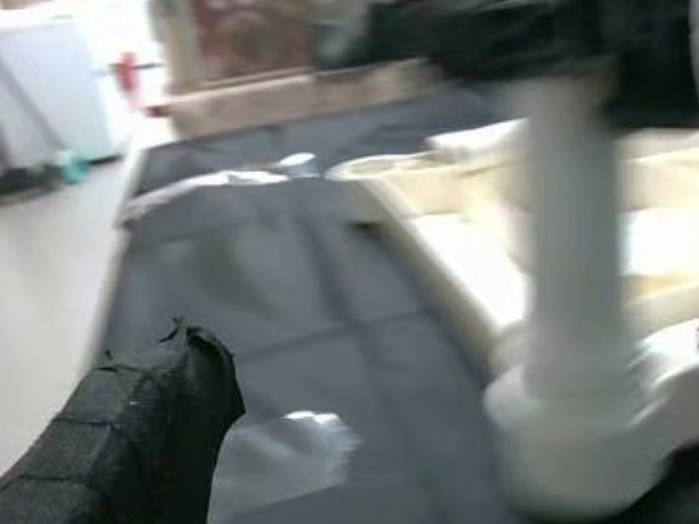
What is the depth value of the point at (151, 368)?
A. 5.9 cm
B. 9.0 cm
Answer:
B
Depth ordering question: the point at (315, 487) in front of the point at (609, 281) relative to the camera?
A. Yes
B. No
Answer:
B
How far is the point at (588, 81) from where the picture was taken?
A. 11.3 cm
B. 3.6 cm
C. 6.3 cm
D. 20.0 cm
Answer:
D
